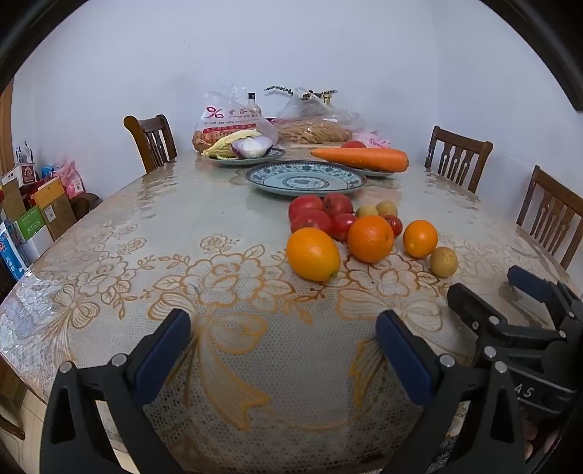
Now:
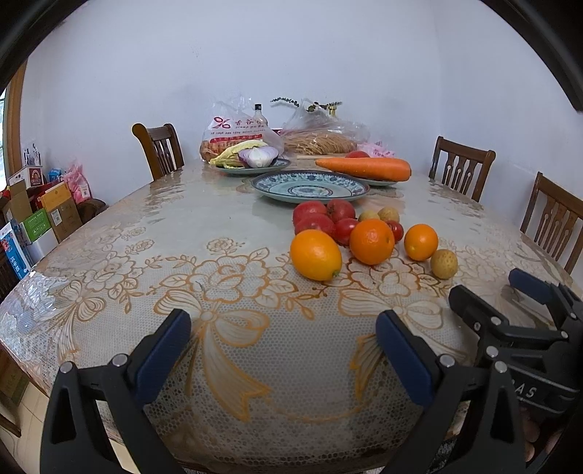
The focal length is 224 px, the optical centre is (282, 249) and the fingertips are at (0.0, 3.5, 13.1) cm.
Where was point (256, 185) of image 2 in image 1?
[250, 177]
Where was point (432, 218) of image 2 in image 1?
[430, 211]
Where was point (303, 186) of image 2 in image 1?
[298, 177]
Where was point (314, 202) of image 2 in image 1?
[310, 196]
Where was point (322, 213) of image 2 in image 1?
[318, 208]
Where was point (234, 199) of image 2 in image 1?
[228, 192]
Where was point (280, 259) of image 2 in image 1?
[276, 257]
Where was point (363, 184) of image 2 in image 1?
[359, 175]
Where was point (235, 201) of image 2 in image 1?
[229, 194]
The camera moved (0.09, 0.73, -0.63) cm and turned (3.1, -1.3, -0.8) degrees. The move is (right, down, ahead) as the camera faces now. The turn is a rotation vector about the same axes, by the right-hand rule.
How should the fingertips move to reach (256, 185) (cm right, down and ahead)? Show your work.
Match in image 1: (250, 177)
Lens distortion: small
Corrected for the turn = (250, 177) rotated by (-3.1, 1.3, 0.8) degrees = (257, 190)
Disparity in y = 190 - 185 = 5 px, too small to triangulate
Depth: about 31.9 cm
Right of the camera: about -3.8 cm
Down from the camera: about -9.4 cm
From the fingertips = (right, down, depth) - fingertips = (-3.8, -9.4, 31.9) - (0.0, 3.5, 13.1) = (-3.8, -12.9, 18.8) cm
If I closed now, would that point be between the fingertips? no
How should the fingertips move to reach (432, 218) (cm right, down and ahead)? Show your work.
Match in image 1: (430, 211)
Lens distortion: too large to triangulate
Depth: about 26.6 cm
Right of the camera: about 21.6 cm
Down from the camera: about -4.5 cm
From the fingertips = (right, down, depth) - fingertips = (21.6, -4.5, 26.6) - (0.0, 3.5, 13.1) = (21.6, -8.0, 13.5) cm
If I closed now, would that point be between the fingertips? no
